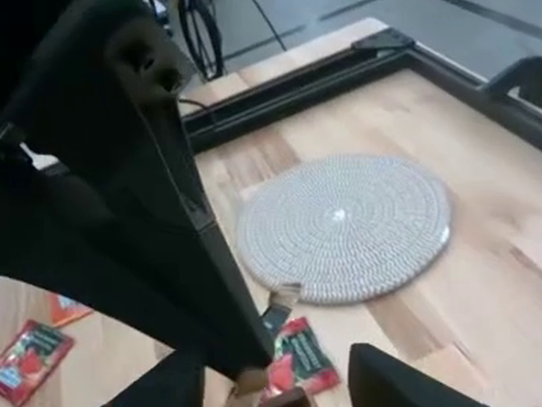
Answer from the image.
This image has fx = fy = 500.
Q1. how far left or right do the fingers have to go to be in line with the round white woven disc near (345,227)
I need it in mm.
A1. right 93 mm

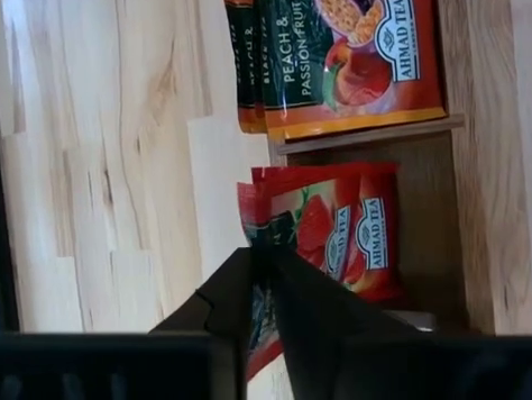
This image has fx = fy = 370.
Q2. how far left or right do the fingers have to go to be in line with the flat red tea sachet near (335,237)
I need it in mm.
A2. right 31 mm

